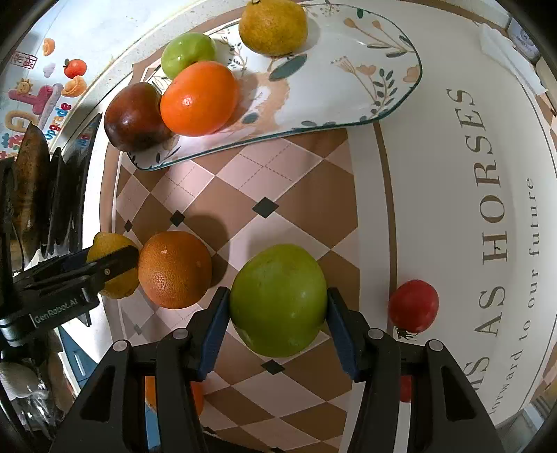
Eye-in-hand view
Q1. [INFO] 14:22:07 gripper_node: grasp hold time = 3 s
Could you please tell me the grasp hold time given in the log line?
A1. 3 s

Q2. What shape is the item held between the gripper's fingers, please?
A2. Roughly round, like a ball

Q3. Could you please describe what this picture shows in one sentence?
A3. Black gripper jaws close around a round green fruit above a brown and white checked cloth, with more round produce and a leaf-patterned plate nearby.

Q4. Check which of the spot at <175, 312> and the spot at <380, 197> is farther from the camera.
A4. the spot at <175, 312>

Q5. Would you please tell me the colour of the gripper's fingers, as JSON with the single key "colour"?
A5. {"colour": "black"}

Q6. Out of the spot at <319, 376> and the green apple @ <279, 300>, which one is the farther away?
A6. the spot at <319, 376>

Q7. Please tell me the depth of the small red tomato @ <413, 307> as seen from the camera.
A7. 9.6cm

